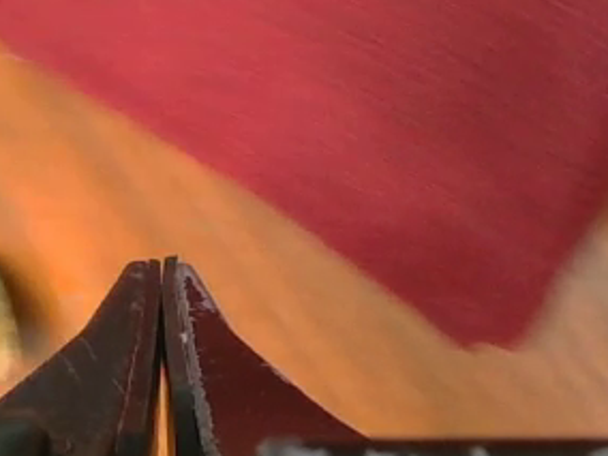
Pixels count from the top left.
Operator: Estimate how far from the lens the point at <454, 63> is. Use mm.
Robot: 164 millimetres.
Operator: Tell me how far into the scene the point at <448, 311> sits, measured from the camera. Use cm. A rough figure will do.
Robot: 19 centimetres.
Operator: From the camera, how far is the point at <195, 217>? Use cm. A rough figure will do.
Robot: 22 centimetres.
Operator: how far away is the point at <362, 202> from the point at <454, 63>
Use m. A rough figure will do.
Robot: 0.04 metres.
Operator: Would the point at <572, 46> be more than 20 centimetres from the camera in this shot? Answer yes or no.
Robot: No.
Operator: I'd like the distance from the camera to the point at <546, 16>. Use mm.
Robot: 152 millimetres.
